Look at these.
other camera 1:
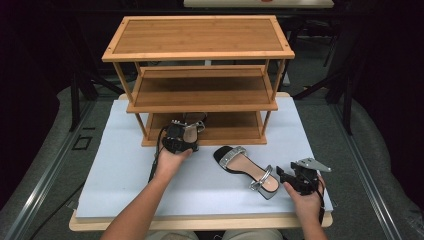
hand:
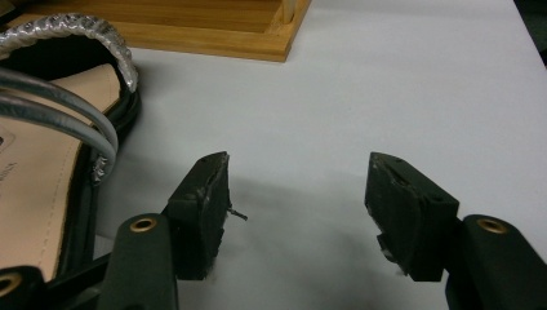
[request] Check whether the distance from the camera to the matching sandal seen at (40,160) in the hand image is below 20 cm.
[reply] Yes
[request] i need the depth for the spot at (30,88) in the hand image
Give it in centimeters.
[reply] 6.9
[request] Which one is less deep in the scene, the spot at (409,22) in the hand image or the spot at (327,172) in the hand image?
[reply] spot at (327,172) in the hand image
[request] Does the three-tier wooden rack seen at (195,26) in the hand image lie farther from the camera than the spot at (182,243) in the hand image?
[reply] Yes
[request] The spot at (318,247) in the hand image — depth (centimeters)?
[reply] 11.8
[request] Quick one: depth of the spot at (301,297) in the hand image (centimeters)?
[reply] 10.7
